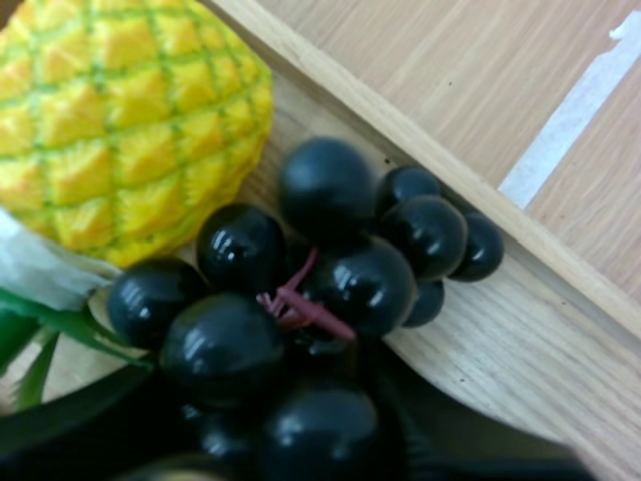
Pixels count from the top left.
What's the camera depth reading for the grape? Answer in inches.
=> 3.1 inches
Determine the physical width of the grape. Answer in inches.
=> 0.9 inches
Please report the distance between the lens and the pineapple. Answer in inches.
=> 3.0 inches
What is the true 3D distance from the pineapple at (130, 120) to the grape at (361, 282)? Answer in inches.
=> 2.2 inches
